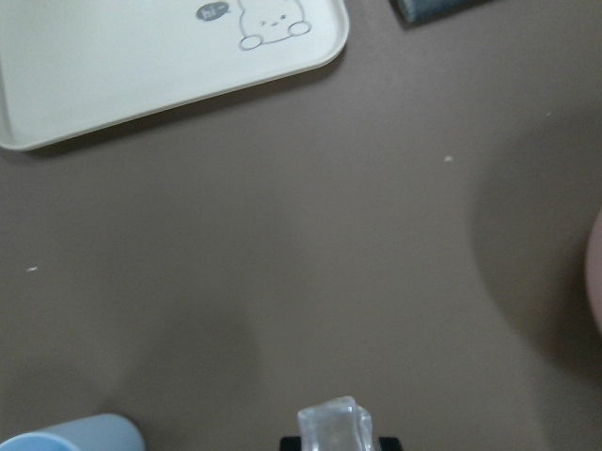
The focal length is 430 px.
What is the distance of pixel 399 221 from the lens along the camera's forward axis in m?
0.327

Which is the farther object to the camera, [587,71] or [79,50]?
[79,50]

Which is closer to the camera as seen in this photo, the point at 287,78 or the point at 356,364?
the point at 356,364

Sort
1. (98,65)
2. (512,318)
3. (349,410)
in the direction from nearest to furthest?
1. (349,410)
2. (512,318)
3. (98,65)

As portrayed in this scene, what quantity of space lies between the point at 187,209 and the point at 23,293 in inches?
5.70

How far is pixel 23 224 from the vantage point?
34.8cm

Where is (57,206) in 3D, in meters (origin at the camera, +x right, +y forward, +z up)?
(-0.196, 0.348, 0.014)

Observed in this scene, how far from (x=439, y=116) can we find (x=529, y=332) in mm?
171

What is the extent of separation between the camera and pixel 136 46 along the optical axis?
1.195 ft

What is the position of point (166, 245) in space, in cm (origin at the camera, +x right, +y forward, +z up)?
(-10.5, 33.7, -1.7)

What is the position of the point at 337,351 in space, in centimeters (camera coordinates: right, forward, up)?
(2.5, 31.5, -9.3)

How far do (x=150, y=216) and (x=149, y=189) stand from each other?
0.073ft

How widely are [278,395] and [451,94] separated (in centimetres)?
26.2

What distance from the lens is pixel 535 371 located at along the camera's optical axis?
30.3cm

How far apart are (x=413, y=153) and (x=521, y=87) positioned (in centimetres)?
9.9

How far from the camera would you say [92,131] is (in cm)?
35.1

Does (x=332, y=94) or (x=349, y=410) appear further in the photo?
(x=332, y=94)

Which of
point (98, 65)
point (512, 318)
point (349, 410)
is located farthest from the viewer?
point (98, 65)

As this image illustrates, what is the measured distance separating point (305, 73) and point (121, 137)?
0.158 m

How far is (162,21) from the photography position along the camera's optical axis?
36.6cm

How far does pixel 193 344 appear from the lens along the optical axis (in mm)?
323

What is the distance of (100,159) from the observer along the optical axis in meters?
0.352

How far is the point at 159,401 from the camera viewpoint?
0.319 meters
